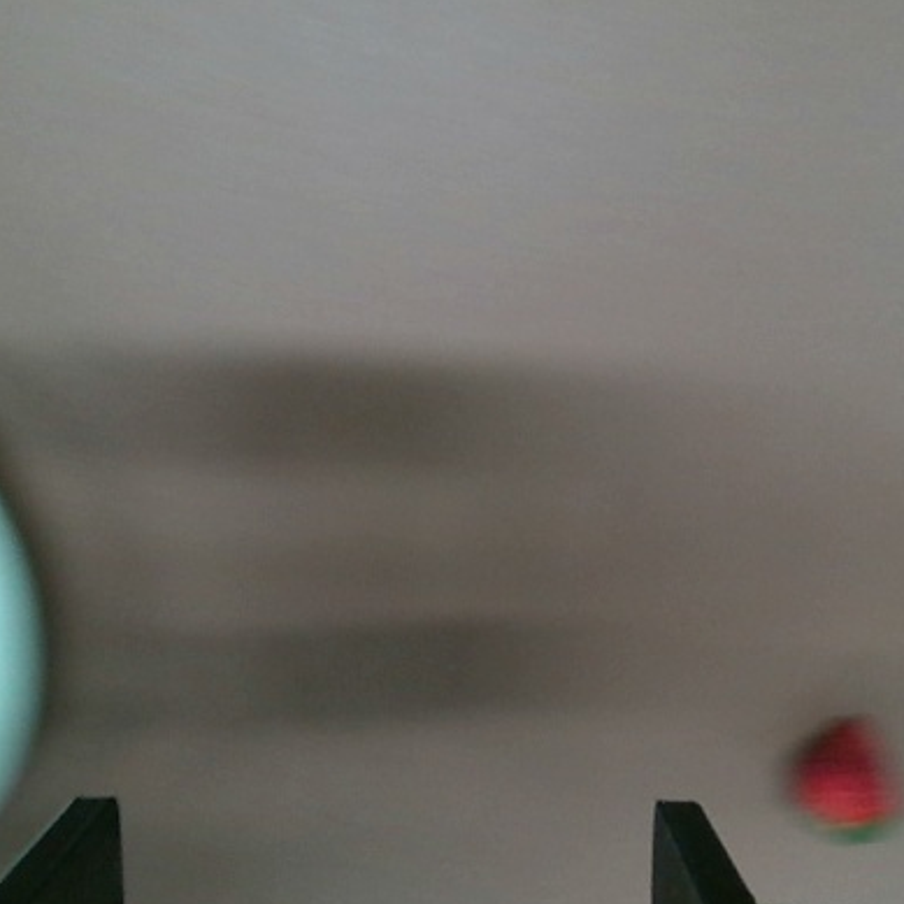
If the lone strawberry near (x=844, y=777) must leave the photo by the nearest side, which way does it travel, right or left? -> right
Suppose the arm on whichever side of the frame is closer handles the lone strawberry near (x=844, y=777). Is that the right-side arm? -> yes
